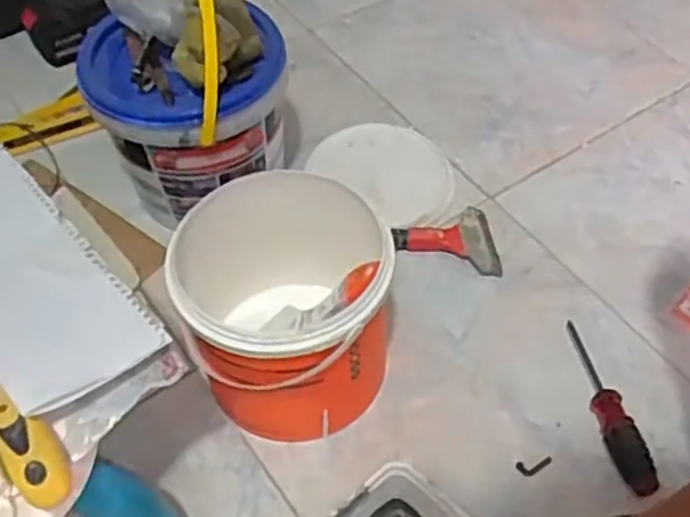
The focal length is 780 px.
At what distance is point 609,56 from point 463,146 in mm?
298

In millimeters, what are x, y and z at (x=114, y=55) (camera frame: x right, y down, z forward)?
(-223, -200, 800)

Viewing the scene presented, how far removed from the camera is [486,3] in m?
1.142

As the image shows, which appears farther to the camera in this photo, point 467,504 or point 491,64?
point 491,64

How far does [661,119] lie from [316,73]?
1.528ft

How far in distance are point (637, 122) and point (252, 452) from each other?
647 millimetres

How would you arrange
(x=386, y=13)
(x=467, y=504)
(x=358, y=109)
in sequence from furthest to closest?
(x=386, y=13)
(x=358, y=109)
(x=467, y=504)

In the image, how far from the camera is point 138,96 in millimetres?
774

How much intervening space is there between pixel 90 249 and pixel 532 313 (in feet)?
1.464

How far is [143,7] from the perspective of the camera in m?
0.777

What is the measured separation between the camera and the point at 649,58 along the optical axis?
107.7 centimetres

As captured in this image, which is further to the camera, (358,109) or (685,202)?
(358,109)

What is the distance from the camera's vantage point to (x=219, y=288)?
76.6cm

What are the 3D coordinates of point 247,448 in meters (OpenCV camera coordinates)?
(-0.090, 0.178, 0.745)

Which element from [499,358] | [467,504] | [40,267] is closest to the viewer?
[40,267]

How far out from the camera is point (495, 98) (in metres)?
1.022

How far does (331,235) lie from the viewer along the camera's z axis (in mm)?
746

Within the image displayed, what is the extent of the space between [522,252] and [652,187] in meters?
0.201

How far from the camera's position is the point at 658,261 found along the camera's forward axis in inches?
33.58

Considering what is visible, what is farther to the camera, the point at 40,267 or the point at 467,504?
the point at 467,504

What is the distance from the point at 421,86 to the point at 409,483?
0.576m

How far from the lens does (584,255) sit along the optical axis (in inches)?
34.07

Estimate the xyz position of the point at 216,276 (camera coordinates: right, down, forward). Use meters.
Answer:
(-0.119, 0.017, 0.757)
